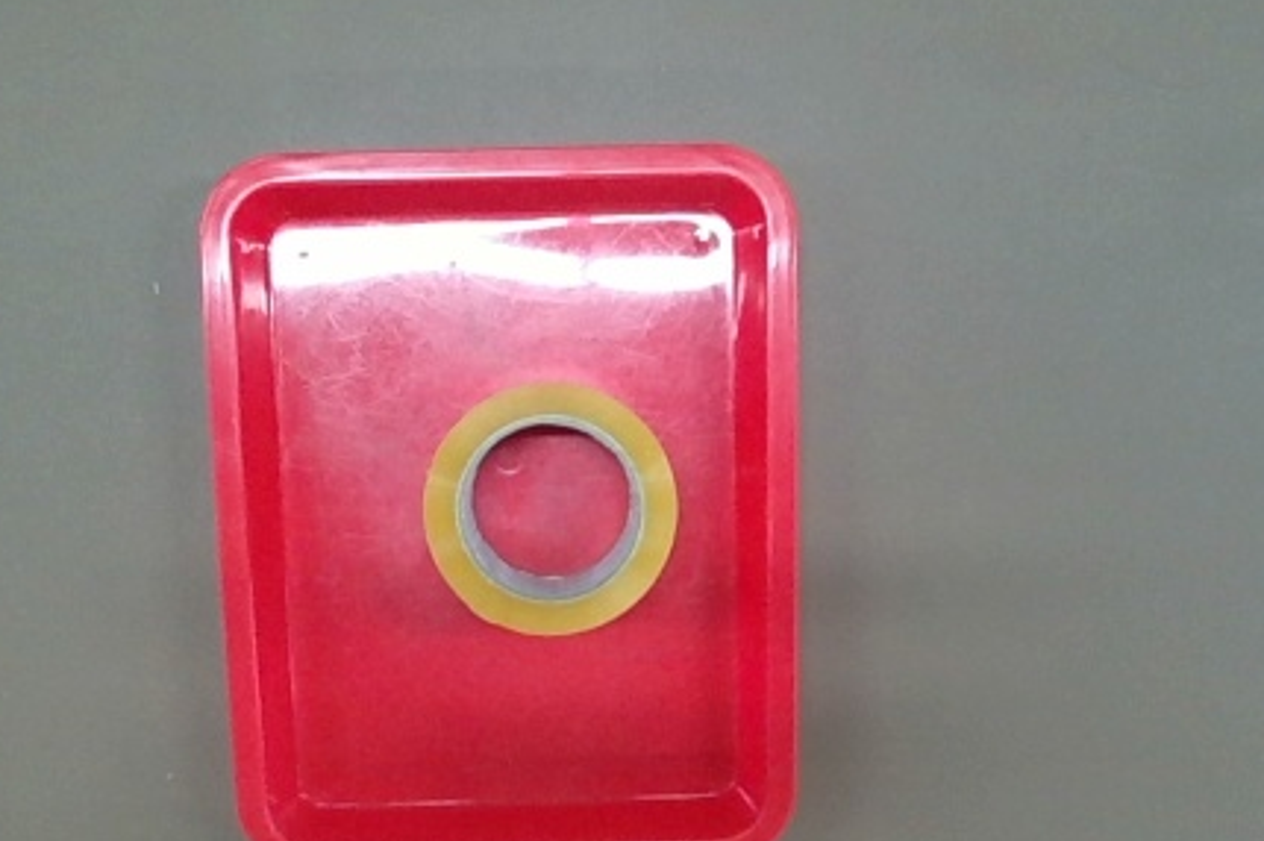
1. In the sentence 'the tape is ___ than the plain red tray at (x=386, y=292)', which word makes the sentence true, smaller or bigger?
smaller
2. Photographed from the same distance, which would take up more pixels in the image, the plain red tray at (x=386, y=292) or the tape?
the plain red tray
